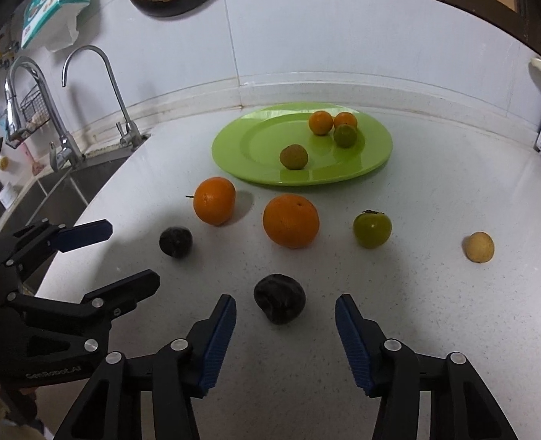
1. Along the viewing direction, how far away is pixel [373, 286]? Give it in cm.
Its depth is about 14.5 centimeters.
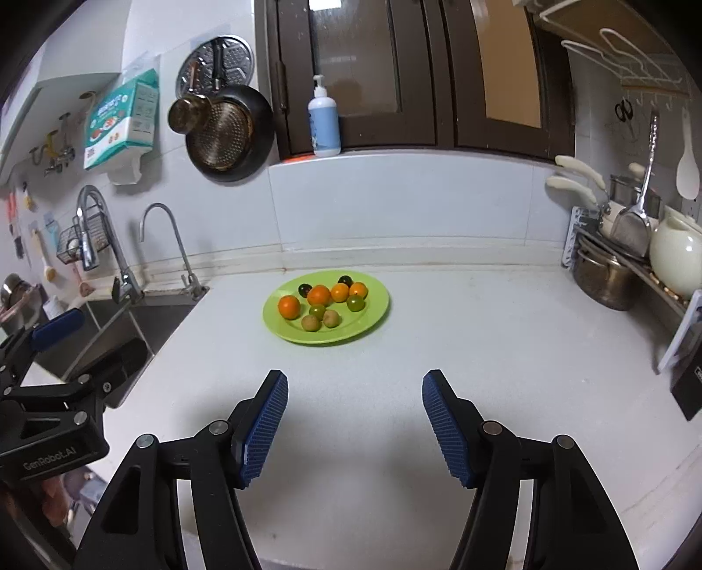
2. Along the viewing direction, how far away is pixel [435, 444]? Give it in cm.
Its depth is about 24.8 centimeters.
